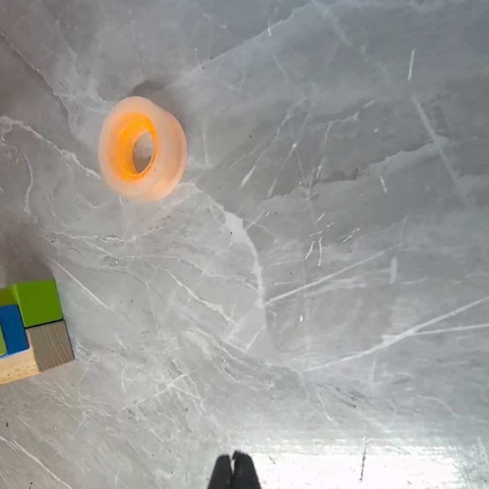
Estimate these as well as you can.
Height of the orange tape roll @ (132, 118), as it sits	1.9 centimetres.
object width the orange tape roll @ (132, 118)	5.4 centimetres.
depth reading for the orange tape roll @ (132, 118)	19.1 centimetres.
